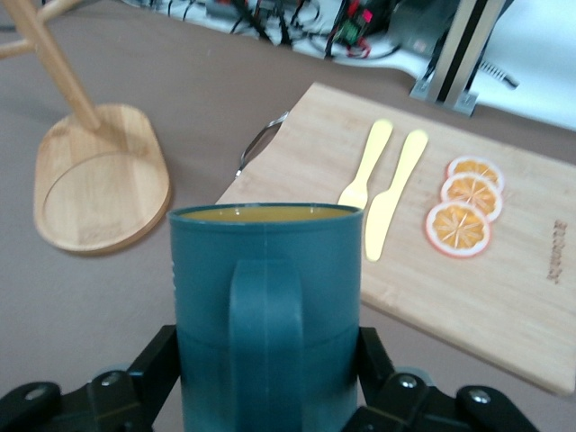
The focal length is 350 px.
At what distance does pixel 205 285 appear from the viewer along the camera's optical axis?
112 mm

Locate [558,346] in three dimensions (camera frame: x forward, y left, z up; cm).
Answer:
(26.7, -20.6, -9.8)

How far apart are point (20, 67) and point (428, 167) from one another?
59.1cm

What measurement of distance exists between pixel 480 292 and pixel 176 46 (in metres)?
0.53

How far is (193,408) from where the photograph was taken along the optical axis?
12.5 centimetres

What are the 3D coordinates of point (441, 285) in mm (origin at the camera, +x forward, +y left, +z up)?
(295, -128, -56)

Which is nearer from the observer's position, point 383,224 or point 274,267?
point 274,267

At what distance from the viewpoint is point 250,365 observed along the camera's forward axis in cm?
9.4

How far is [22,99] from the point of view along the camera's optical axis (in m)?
0.47

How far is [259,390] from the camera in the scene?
9.5 centimetres

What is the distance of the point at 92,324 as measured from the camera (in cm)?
29.7

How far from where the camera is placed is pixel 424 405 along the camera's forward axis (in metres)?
0.10

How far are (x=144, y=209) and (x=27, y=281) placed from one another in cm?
12.1

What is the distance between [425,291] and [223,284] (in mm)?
231

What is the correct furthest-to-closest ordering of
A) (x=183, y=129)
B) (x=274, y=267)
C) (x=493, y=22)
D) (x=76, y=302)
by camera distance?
1. (x=183, y=129)
2. (x=493, y=22)
3. (x=76, y=302)
4. (x=274, y=267)

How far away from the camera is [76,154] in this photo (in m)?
0.40

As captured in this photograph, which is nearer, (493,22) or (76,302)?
(76,302)

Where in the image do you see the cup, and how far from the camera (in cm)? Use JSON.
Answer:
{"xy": [265, 288], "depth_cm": 9.7}
